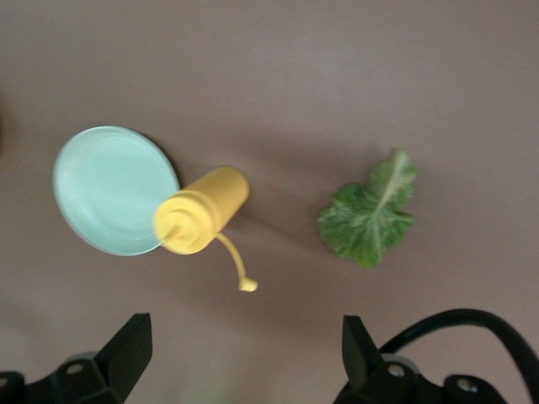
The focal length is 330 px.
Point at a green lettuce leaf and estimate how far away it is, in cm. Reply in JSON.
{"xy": [364, 222], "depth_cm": 44.9}
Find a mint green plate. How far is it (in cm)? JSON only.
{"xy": [113, 178], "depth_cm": 49.9}
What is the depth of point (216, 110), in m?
0.450
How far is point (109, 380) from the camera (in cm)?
11.3
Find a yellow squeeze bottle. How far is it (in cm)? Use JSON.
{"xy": [191, 218], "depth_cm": 31.6}
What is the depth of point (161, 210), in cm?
32.1
